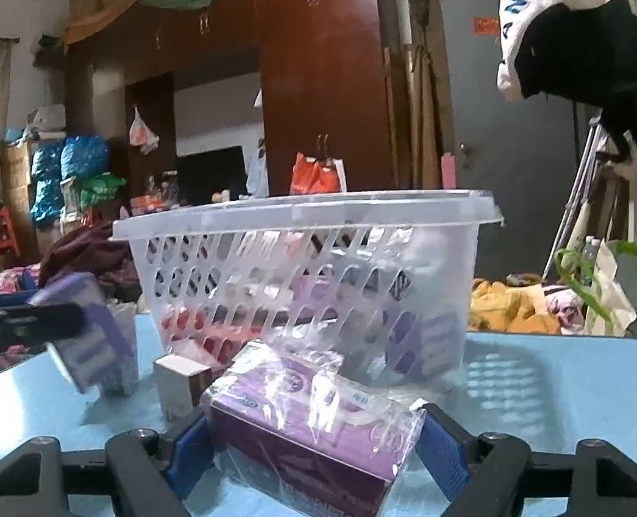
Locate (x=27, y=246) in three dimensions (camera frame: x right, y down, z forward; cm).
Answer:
(-235.0, -15.0, 315.6)

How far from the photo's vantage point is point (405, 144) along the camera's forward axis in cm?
263.8

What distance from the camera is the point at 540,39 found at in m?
1.097

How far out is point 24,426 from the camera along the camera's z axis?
0.871 feet

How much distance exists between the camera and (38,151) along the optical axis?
301.7 centimetres

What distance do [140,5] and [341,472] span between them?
3674 millimetres

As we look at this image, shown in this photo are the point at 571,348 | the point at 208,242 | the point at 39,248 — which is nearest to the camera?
the point at 208,242

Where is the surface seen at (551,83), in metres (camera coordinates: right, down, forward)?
(0.672, -0.527, 1.138)

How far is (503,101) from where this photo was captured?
2462 mm

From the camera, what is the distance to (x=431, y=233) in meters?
0.246

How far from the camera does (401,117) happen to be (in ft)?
8.427

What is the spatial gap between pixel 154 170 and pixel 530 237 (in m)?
2.726

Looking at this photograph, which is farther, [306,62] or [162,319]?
[306,62]

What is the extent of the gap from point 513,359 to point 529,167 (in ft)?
8.228

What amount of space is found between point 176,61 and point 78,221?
51.90 inches

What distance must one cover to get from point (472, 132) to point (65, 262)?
2271 millimetres

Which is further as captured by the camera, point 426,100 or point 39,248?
point 39,248

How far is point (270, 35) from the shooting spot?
257.6 cm

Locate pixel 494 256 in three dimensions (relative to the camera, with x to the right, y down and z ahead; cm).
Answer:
(106.5, -2.7, 263.3)

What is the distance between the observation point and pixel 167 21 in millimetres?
2818

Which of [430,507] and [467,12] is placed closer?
[430,507]

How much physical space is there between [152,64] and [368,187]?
1.840m

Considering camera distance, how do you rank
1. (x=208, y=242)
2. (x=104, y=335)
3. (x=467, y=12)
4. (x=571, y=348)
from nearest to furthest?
(x=104, y=335) → (x=208, y=242) → (x=571, y=348) → (x=467, y=12)
